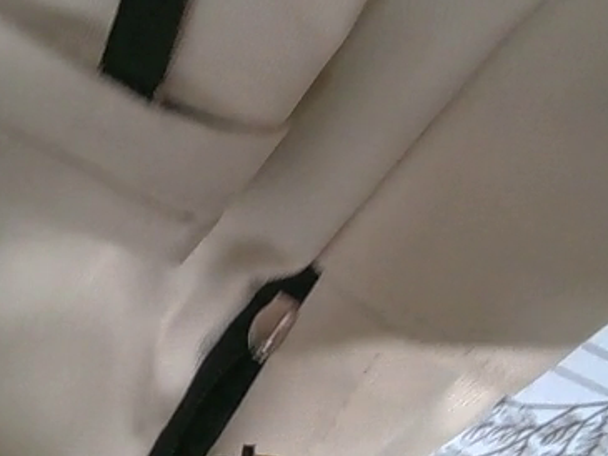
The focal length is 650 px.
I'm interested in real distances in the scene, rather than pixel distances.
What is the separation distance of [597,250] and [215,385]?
0.084 m

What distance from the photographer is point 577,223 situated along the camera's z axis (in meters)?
0.137

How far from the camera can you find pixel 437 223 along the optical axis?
0.464 feet

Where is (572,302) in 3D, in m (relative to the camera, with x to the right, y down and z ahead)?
(0.055, 0.015, 0.141)

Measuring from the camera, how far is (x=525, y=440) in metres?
0.155

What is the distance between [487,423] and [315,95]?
0.283 feet

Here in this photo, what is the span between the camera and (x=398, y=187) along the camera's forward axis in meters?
0.144

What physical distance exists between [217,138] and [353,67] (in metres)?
0.033

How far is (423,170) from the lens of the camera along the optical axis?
0.142 meters

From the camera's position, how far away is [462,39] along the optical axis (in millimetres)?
132

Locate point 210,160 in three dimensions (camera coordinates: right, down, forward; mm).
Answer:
(-21, -15, 144)

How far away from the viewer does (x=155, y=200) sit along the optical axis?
0.145m

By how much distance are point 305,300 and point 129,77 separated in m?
0.063

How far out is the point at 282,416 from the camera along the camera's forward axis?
5.75 inches

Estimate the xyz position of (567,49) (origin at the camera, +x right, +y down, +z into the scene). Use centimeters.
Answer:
(5.0, -3.4, 13.1)

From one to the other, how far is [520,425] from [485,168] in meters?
0.062

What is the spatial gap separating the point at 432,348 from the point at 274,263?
3.9 centimetres

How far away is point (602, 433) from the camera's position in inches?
5.93

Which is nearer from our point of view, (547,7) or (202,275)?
(547,7)
